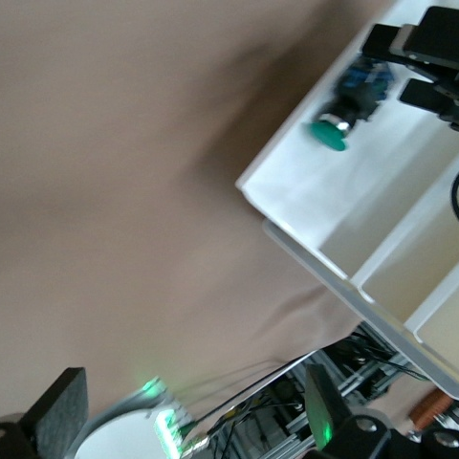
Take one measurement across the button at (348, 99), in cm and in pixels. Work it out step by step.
True size: about 4.2 cm
Edge pixels: (334, 88), (369, 116)
Size in pixels = sqrt((369 - 334)^2 + (116 - 88)^2) = 45 px
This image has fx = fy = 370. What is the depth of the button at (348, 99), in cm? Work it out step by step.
Distance = focal length * true size / size in pixels = 370 * 4.2 / 45 = 34.5 cm
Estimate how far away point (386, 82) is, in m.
0.339
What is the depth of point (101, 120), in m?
0.317
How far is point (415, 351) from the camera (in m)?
0.326
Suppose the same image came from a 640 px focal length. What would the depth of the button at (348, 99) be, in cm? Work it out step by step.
Distance = focal length * true size / size in pixels = 640 * 4.2 / 45 = 59.7 cm
